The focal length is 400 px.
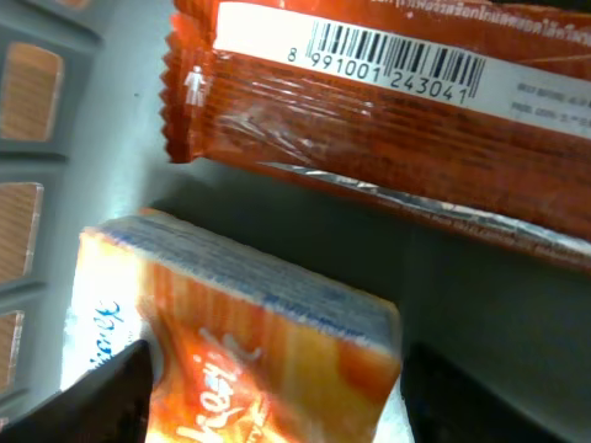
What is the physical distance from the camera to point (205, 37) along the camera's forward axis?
3.27 inches

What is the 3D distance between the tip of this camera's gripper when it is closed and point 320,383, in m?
0.023

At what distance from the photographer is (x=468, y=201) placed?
7.6 centimetres

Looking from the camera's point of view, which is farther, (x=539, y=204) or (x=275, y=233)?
(x=275, y=233)

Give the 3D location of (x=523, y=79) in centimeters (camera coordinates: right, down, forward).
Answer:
(3.9, -2.5, 7.0)

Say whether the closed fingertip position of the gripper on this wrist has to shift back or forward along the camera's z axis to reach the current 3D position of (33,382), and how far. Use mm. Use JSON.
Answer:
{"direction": "forward", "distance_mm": 20}

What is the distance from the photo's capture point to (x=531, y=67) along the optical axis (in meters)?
0.070

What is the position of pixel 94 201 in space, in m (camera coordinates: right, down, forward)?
(-0.053, -0.005, 0.103)

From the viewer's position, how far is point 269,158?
8.5cm

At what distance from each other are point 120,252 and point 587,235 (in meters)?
0.089

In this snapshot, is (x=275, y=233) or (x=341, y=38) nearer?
(x=341, y=38)

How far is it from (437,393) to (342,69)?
62mm

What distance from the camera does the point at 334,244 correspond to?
0.094 m

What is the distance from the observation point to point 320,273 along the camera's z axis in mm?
96

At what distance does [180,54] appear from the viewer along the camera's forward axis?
0.275 feet

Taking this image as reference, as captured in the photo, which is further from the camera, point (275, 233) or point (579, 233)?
point (275, 233)

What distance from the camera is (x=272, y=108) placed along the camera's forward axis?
0.083 metres

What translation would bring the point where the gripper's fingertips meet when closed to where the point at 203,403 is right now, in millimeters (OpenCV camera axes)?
(-13, 4, -13)

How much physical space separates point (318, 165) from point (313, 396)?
4.5 cm

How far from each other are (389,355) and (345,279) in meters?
0.026

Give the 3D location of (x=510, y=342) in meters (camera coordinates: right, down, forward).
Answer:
(0.047, 0.027, 0.090)

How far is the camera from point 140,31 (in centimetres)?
9.1

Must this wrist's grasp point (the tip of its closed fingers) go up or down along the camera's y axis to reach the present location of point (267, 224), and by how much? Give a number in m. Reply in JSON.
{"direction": "up", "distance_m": 0.033}

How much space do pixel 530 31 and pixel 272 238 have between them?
0.064 metres

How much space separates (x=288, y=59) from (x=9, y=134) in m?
0.061
